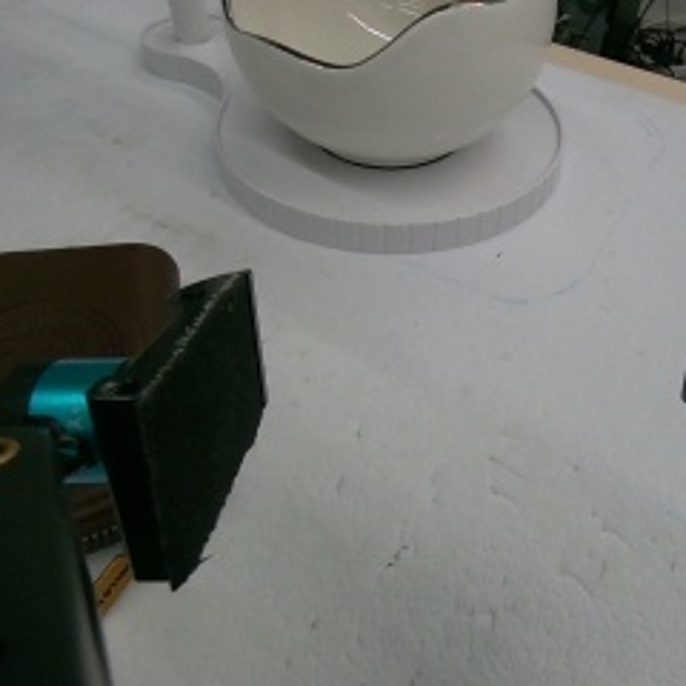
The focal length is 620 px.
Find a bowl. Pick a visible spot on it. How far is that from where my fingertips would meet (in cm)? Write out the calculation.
Where the fingertips would meet: pixel (474, 378), depth ≈ 11.2 cm
Bowl: pixel (390, 78), depth ≈ 21.4 cm
Ahead = object depth − fingertip depth = 21.4 − 11.2 = 10.2 cm
Right of the fingertips ≈ -2.1 cm
Down from the fingertips ≈ -9.7 cm
Straight-line distance = √(ahead² + right² + down²) = √(10.2² + (-2.1)² + (-9.7)²) = 14.2 cm
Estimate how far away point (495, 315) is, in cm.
23.4
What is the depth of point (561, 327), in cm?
23.1
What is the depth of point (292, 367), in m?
0.213
